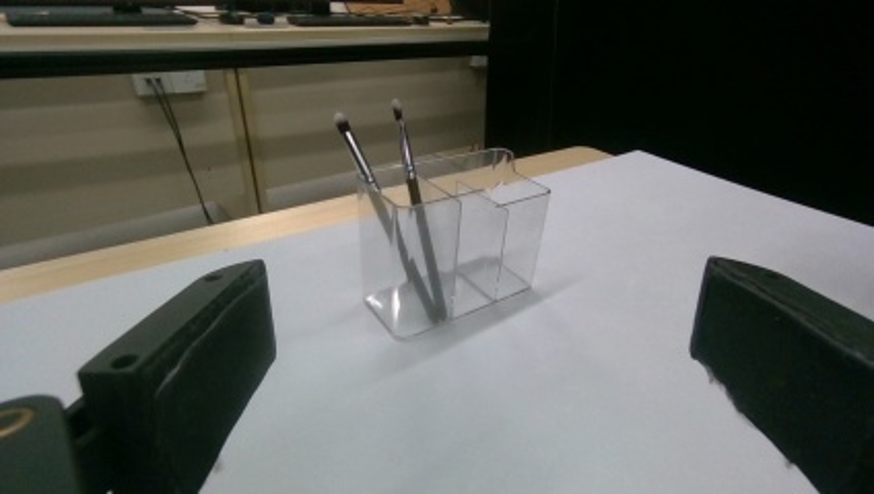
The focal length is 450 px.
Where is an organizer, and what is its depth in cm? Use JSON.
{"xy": [454, 241], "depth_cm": 28.5}
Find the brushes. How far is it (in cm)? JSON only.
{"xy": [411, 171], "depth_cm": 30.5}
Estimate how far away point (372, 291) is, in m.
0.316
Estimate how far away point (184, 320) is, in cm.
6.6
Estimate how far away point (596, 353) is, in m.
0.303
